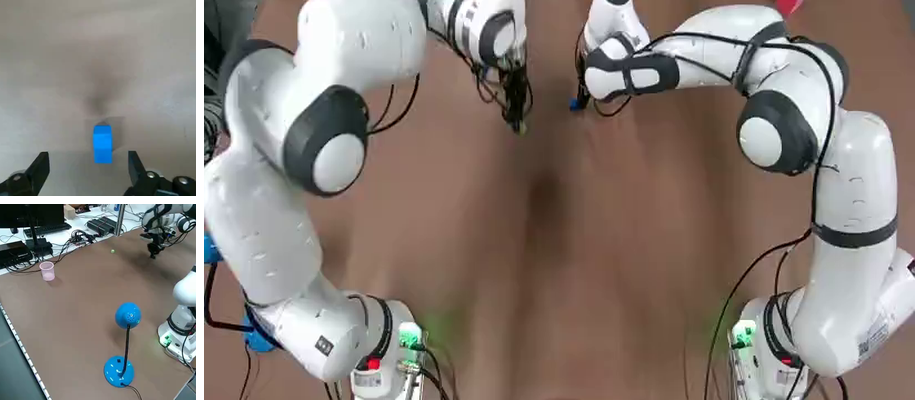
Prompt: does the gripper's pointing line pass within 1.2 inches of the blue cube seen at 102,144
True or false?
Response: True.

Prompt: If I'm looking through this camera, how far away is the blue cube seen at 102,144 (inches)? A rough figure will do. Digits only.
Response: 6

